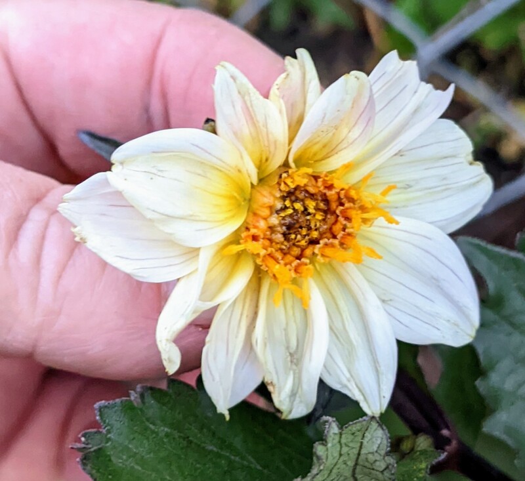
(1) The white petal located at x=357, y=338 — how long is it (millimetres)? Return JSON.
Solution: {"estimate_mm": 21}
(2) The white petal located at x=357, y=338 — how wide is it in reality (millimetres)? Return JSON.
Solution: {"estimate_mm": 9}
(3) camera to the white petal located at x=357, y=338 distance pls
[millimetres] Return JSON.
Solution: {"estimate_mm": 120}
